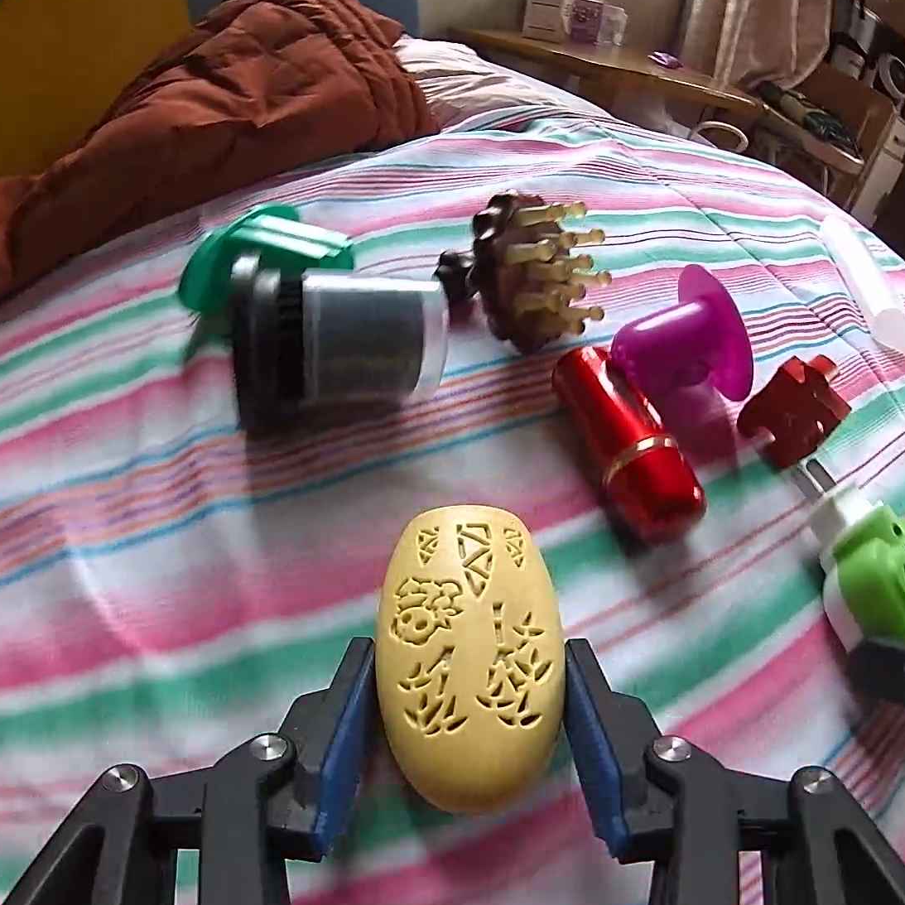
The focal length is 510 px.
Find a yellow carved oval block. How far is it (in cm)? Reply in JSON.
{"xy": [468, 647], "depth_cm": 10.3}
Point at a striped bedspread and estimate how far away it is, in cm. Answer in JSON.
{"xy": [117, 584], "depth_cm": 12.5}
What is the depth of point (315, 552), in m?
0.140
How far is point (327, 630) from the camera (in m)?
0.128
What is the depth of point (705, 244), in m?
0.264
